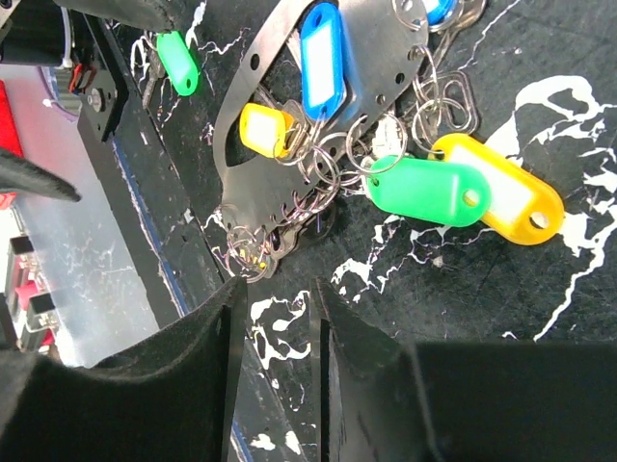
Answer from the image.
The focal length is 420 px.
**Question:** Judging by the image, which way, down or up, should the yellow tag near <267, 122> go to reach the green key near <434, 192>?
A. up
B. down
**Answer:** B

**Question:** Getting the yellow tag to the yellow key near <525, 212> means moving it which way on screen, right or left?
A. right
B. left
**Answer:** A

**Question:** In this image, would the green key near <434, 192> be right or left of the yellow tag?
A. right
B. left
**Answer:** A

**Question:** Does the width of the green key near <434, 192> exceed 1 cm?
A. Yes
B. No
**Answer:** A

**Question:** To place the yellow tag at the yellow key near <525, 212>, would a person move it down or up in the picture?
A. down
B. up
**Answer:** A

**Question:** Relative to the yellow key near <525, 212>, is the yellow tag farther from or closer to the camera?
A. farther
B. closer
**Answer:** A

